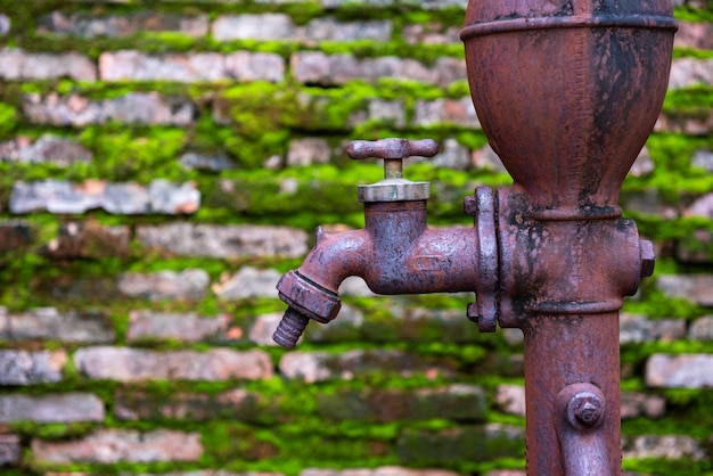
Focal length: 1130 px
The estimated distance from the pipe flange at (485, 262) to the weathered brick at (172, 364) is 52.6 cm.
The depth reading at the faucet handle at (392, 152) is 74.5 cm.
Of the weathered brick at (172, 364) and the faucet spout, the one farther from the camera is the weathered brick.
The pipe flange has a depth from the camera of 73.0 cm.
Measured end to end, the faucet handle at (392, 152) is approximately 6.0 cm.
